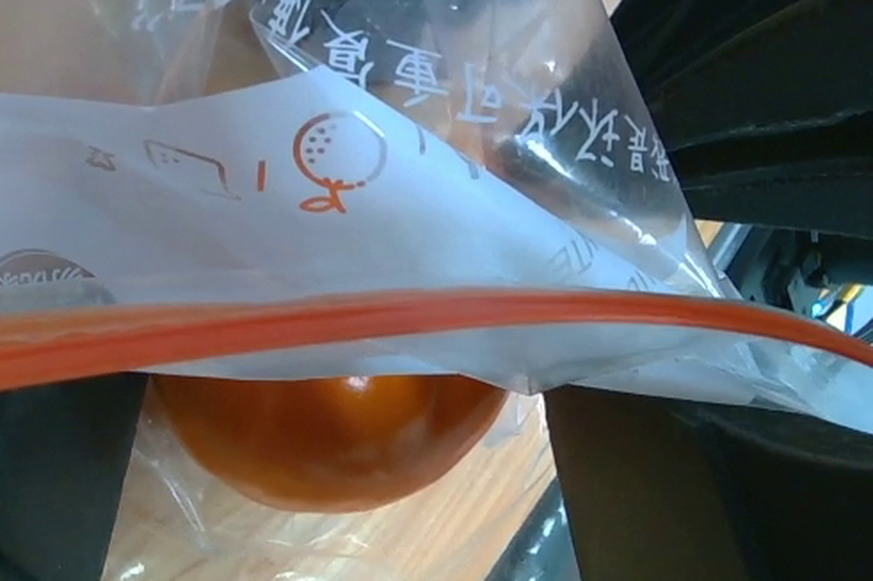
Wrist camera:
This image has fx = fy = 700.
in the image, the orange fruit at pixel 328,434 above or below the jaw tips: Below.
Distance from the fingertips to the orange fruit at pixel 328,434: 1.4 inches.
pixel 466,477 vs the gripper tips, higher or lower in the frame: Lower.
